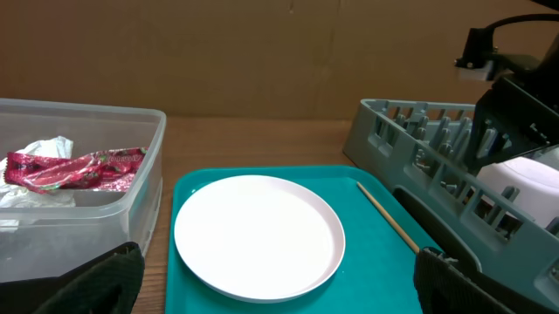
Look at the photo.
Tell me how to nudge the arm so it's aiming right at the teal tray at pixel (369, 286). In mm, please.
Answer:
right 93, down 175
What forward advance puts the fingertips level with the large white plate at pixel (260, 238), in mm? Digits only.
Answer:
178
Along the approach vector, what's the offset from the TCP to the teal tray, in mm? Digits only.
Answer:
133
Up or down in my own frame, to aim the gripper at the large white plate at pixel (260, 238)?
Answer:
down
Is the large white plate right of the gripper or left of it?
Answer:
left
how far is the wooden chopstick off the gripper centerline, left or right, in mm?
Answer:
right 144
